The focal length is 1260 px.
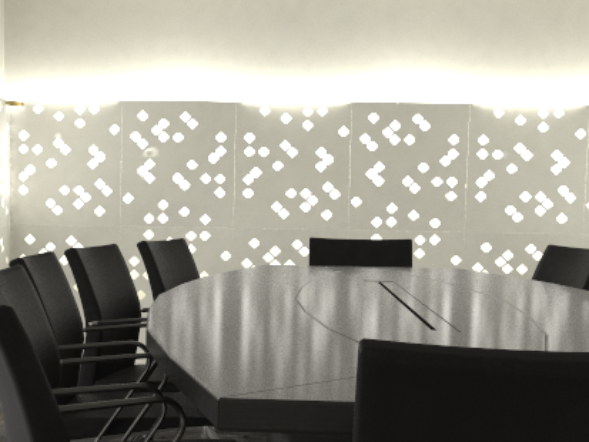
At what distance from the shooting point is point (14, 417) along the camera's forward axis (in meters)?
1.70

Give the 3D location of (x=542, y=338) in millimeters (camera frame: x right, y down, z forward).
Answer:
(448, 216, 2343)

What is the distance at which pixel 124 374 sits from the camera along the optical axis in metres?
3.71

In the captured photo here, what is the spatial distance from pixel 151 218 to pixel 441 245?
1.53 metres

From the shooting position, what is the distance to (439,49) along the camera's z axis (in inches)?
267

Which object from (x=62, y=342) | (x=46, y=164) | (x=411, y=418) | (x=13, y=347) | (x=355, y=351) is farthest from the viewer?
(x=46, y=164)

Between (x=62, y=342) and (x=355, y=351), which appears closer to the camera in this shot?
(x=355, y=351)

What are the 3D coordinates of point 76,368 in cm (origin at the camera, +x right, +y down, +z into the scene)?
(-58, 39, 332)

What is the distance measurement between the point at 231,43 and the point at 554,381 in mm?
5646

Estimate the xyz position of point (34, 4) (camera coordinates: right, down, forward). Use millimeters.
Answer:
(-1384, -1148, 6778)

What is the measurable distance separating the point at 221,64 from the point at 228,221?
2.74ft

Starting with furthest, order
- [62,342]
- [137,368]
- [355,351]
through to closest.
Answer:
1. [137,368]
2. [62,342]
3. [355,351]

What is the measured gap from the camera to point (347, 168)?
6.66m

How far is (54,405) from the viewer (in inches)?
64.3

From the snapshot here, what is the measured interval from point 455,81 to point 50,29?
215 centimetres

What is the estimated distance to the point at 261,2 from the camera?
22.3 feet

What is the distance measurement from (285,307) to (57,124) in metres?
4.01

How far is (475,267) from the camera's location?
6809mm

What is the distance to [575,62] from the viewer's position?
6.80 meters

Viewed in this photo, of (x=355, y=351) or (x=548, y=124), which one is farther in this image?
(x=548, y=124)

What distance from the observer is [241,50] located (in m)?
6.79

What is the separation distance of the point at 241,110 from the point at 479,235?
1.39 metres

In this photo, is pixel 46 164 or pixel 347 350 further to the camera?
pixel 46 164
